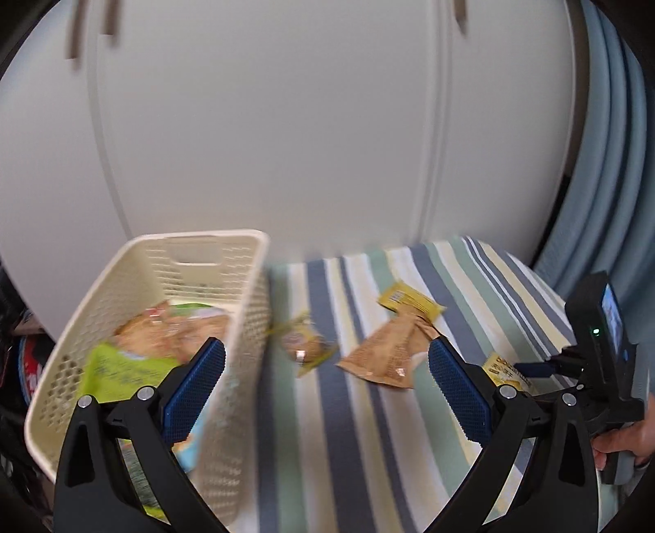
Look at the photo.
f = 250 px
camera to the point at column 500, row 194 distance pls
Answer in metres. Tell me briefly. The distance from the camera to the point at column 500, row 194 is 0.381 m.
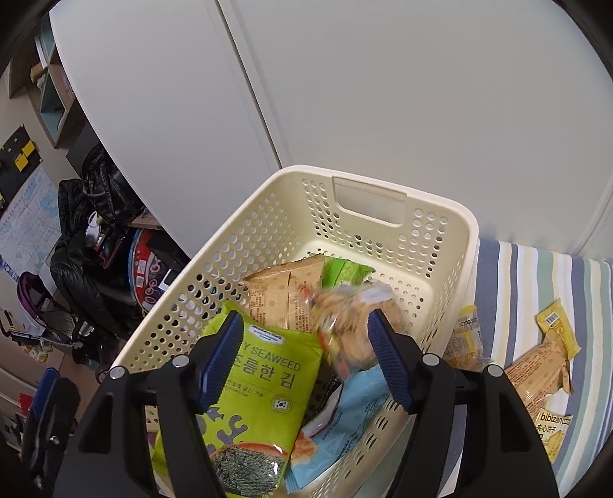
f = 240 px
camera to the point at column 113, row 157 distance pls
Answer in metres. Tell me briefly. The distance from the camera to the point at column 113, row 157 is 0.383 m.
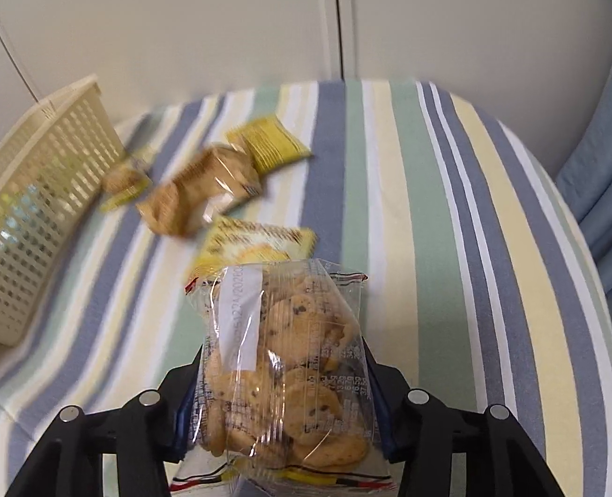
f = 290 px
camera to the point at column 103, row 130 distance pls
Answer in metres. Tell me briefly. The distance from the camera to the point at column 103, row 130 is 0.228 m.
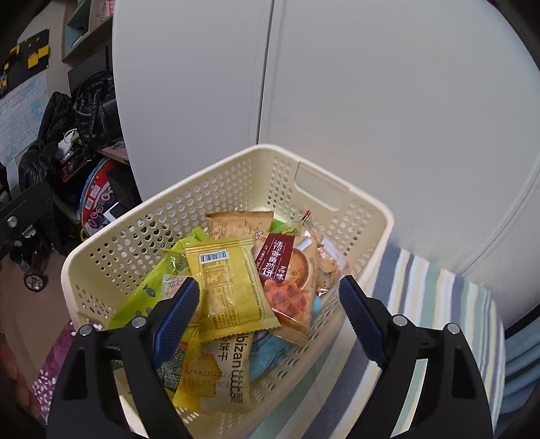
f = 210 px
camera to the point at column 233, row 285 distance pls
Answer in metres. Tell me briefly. The distance from the camera to the point at column 233, row 285 is 0.137 m.
